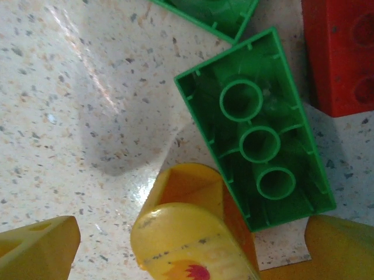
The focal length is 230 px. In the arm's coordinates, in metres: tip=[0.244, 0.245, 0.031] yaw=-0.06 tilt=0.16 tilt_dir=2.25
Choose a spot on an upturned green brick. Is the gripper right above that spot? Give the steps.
Upturned green brick: at (257, 128)
Where the gripper would land: (191, 227)
Offset right in the image ~ 0.021 m
Offset up in the image ~ 0.042 m
Image right, in the arm's axes = (cos(yaw), sin(yaw)) = (cos(-0.06), sin(-0.06)) = (0.998, -0.060)
Image up, in the arm's axes = (-sin(yaw), cos(yaw)) = (0.060, 0.998)
Move = offset right * image right + offset up * image up = 0.021 * (0.998, -0.060) + 0.042 * (0.060, 0.998) = (0.023, 0.041) m
Goal = tip + move = (0.244, 0.245) + (0.023, 0.041) = (0.267, 0.286) m
Distance to move = sqrt(0.023**2 + 0.041**2) = 0.047 m
Lined up (within 0.02 m)? 0.047 >= 0.02, so no
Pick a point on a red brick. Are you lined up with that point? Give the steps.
Red brick: at (341, 56)
Where the gripper would land: (191, 227)
Offset right in the image ~ 0.043 m
Offset up in the image ~ 0.065 m
Image right, in the arm's axes = (cos(yaw), sin(yaw)) = (cos(-0.06), sin(-0.06)) = (0.998, -0.060)
Image up, in the arm's axes = (-sin(yaw), cos(yaw)) = (0.060, 0.998)
Move = offset right * image right + offset up * image up = 0.043 * (0.998, -0.060) + 0.065 * (0.060, 0.998) = (0.047, 0.062) m
Goal = tip + move = (0.244, 0.245) + (0.047, 0.062) = (0.291, 0.307) m
Distance to move = sqrt(0.047**2 + 0.062**2) = 0.078 m
Lined up (within 0.02 m)? 0.078 >= 0.02, so no
